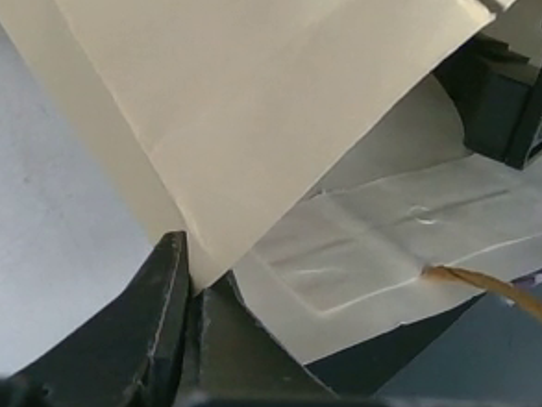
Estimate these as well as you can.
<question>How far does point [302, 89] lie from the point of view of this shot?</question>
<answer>That's 11.2 centimeters.</answer>
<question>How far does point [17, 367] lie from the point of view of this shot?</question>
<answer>That's 37.7 centimeters.</answer>
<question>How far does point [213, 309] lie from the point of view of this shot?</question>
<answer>That's 10.2 centimeters.</answer>
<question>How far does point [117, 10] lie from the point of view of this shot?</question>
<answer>That's 14.1 centimeters.</answer>
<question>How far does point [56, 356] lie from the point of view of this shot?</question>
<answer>That's 8.6 centimeters.</answer>
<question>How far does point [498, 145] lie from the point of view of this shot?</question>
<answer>That's 20.2 centimeters.</answer>
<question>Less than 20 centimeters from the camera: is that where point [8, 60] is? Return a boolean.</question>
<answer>false</answer>
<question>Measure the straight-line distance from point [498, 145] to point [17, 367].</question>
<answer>Somewhere around 28.1 centimeters.</answer>
